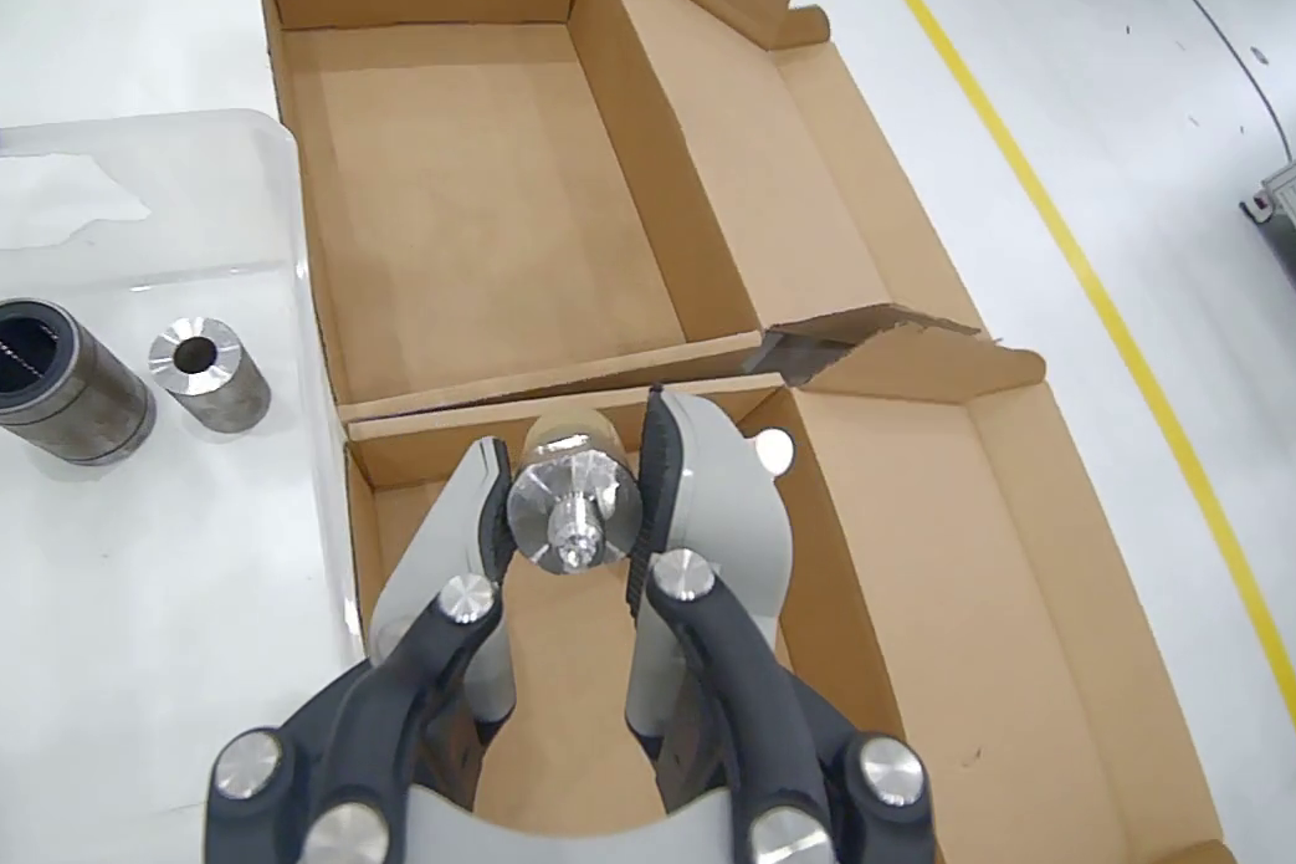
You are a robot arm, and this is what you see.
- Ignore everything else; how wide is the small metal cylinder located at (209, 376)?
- 37 mm
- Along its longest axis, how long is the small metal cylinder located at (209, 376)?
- 58 mm
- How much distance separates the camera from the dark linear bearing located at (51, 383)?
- 223 mm
